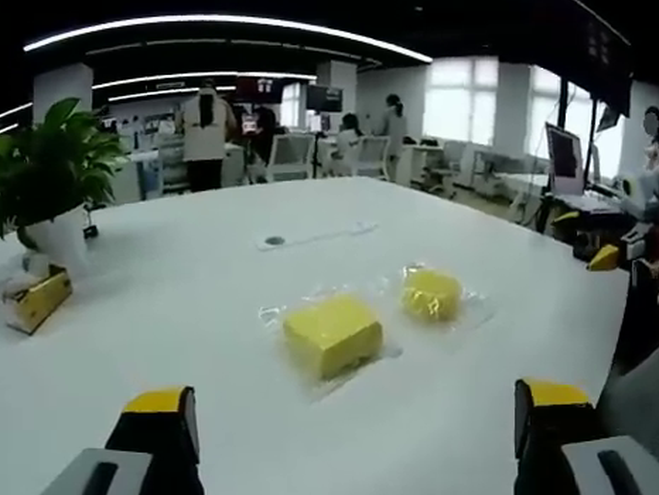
**Question:** Which is closer to the camera if you compare pixel x=470, y=174 and pixel x=283, y=200?
**Answer:** pixel x=283, y=200

**Question:** Between pixel x=314, y=190 and pixel x=221, y=299, what's the distance? Round it. Don't use digits.
**Answer:** seventy centimetres

**Question:** Compute the depth of pixel x=419, y=95 in camera coordinates. Round it. Don't use digits.
**Answer:** five hundred thirty-two centimetres

**Question:** Give me the range from the camera to pixel x=221, y=299. Round it. Don't use digits.
**Answer:** forty-one centimetres

**Question:** What's the camera's distance to pixel x=125, y=398? Round it. Don't use digits.
**Answer:** twenty-two centimetres

**Question:** Quick one: pixel x=512, y=251 nearer the lens than pixel x=314, y=190? Yes or no?
**Answer:** yes

**Question:** distance from pixel x=470, y=174 to pixel x=419, y=95? Round it. Don't use digits.
**Answer:** two hundred five centimetres

